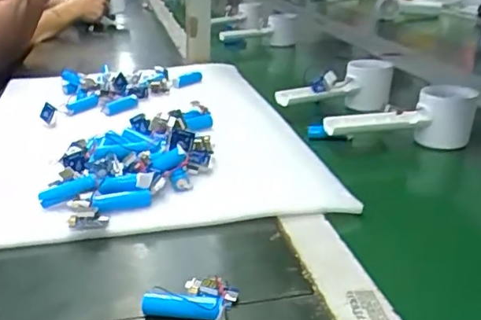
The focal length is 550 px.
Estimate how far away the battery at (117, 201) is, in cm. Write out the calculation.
Endpoints: (90, 204), (152, 197)
True size: about 5.1 cm
Apparent size = sqrt((152 - 90)^2 + (204 - 197)^2) = 62 px
Distance = focal length * true size / apparent size = 550 * 5.1 / 62 = 45.2 cm
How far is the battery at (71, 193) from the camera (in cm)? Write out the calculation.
Endpoints: (38, 200), (97, 180)
True size: about 5.2 cm
Apparent size = sqrt((97 - 38)^2 + (200 - 180)^2) = 62 px
Distance = focal length * true size / apparent size = 550 * 5.2 / 62 = 46.1 cm
